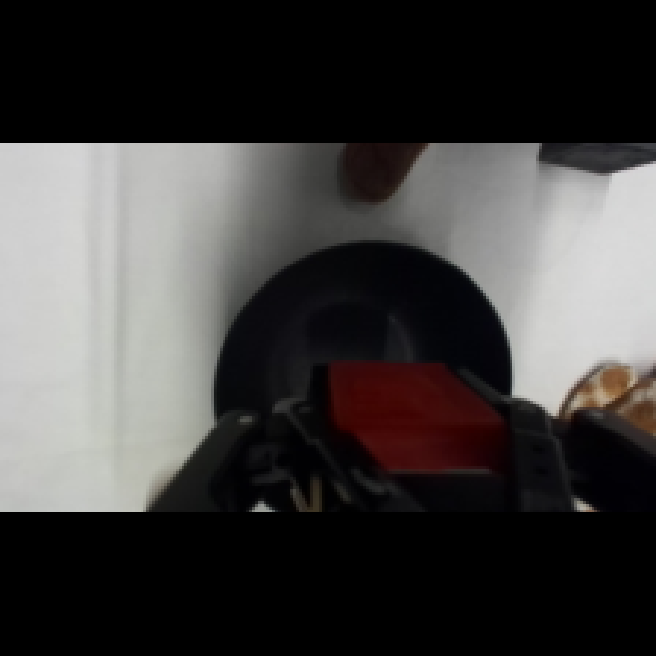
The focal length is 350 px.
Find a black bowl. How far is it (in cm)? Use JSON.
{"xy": [358, 303], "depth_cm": 24.3}
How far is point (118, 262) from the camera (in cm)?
22.8
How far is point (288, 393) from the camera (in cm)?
24.6
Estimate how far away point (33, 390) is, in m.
0.23
